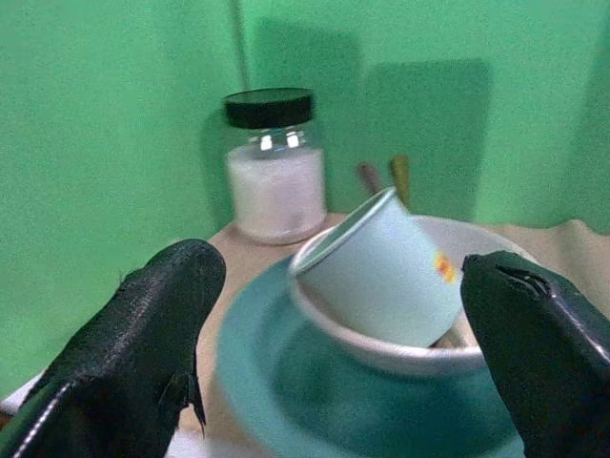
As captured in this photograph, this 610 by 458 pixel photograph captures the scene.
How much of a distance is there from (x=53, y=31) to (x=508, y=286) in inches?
13.09

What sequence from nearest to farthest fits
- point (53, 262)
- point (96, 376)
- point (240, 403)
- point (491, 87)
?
point (96, 376)
point (240, 403)
point (53, 262)
point (491, 87)

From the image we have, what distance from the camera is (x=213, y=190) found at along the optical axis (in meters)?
0.444

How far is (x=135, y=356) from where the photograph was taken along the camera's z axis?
2.42 inches

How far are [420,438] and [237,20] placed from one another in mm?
436

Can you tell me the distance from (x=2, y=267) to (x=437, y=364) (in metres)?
0.286

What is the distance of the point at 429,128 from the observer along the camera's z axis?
16.24 inches

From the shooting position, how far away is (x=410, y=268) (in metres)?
0.220

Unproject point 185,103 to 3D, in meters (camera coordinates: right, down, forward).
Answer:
(-0.125, -0.127, 0.394)

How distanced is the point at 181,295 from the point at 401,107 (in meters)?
0.385

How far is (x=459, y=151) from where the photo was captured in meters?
0.413

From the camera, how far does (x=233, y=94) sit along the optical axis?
414 millimetres

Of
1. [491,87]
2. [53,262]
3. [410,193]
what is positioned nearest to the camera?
[53,262]

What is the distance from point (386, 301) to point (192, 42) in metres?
0.329

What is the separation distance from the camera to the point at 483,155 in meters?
0.406

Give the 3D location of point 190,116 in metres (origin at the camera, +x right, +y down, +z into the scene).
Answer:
(-0.123, -0.115, 0.401)

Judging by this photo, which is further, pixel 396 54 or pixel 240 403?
pixel 396 54

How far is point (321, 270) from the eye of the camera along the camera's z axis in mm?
215

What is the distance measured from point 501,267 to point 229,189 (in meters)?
0.413

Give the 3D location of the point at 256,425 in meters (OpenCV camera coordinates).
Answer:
(-0.028, 0.104, 0.205)

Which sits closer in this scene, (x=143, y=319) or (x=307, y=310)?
(x=143, y=319)

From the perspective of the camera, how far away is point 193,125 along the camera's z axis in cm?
40.6

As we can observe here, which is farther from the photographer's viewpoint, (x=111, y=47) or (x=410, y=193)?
(x=410, y=193)
